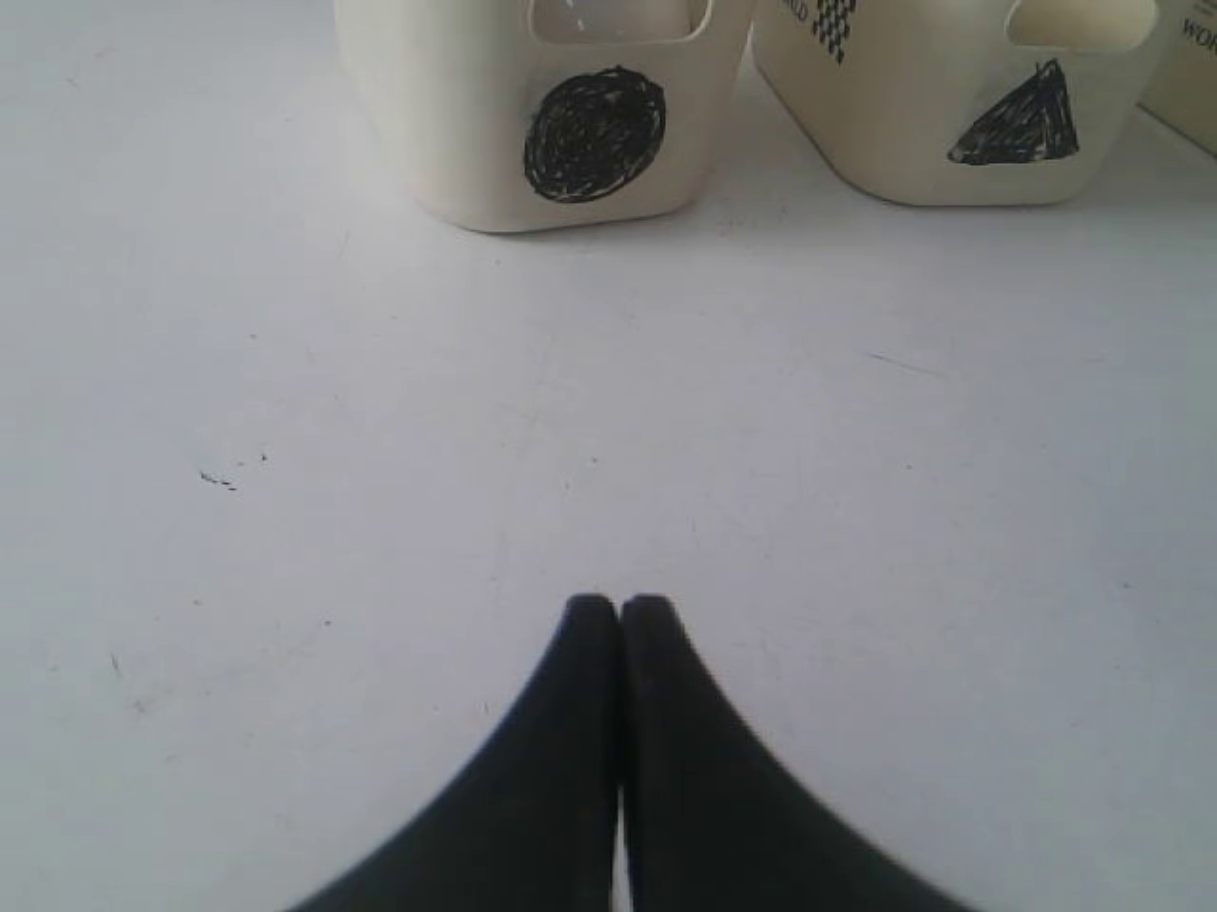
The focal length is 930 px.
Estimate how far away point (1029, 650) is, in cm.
31.8
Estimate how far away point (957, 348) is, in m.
0.455
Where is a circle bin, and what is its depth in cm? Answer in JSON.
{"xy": [514, 132], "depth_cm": 44.1}
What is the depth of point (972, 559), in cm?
34.8
